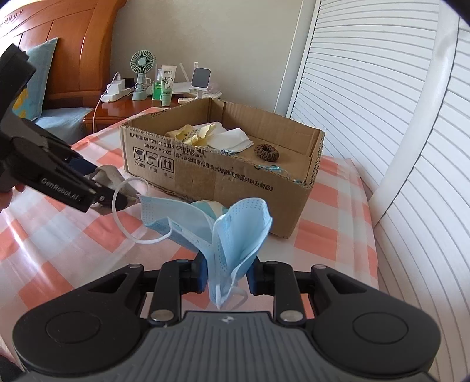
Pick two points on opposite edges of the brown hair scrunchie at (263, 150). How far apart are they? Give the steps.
Actual size ≈ 4.4 cm
Opposite edges: (255, 146), (278, 158)
Size in the image = √((278 − 255)² + (158 − 146)²) = 26 px
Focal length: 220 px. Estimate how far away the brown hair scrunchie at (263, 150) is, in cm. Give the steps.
Distance from the camera = focal length × actual size ÷ size in the image = 220 × 4.4 ÷ 26 = 37.2 cm
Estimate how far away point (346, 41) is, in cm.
47.4
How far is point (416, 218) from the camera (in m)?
0.247
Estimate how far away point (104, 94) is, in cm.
71.0
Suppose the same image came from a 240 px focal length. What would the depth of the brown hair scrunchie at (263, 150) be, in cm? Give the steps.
Distance from the camera = focal length × actual size ÷ size in the image = 240 × 4.4 ÷ 26 = 40.6 cm
